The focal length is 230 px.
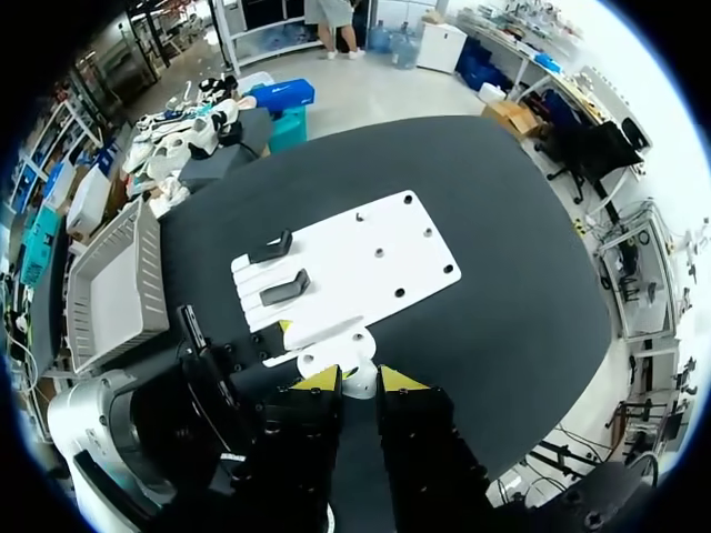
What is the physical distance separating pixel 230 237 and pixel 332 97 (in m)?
1.822

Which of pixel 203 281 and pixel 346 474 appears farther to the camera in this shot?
pixel 203 281

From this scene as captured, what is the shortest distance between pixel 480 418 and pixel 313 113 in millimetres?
1899

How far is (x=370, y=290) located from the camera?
30.5 cm

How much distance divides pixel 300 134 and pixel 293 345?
4.078 ft

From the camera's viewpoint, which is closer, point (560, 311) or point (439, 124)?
point (560, 311)

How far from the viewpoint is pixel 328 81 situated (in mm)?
1553

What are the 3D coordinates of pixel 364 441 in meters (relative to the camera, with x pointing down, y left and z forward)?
(0.219, -0.006, 0.261)

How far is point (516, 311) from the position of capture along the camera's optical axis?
317mm

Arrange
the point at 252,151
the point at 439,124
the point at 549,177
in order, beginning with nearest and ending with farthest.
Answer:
1. the point at 439,124
2. the point at 252,151
3. the point at 549,177

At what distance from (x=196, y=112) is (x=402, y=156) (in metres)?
0.699

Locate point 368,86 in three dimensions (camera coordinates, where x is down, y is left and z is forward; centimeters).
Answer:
(-170.0, -6.9, 154.7)

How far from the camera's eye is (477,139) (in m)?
0.410

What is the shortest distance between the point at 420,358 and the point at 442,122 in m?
0.483

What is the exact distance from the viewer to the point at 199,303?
0.968 feet

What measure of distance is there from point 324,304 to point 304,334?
0.557ft

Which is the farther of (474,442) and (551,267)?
(551,267)

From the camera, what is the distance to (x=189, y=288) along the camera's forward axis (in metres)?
0.300

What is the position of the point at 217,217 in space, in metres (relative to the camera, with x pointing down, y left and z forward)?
(-0.104, 0.241, 0.333)

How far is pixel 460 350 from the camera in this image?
29.8 cm

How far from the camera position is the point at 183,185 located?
54.4 centimetres

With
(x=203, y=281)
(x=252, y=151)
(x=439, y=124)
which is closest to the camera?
(x=203, y=281)

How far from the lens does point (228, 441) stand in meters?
0.116
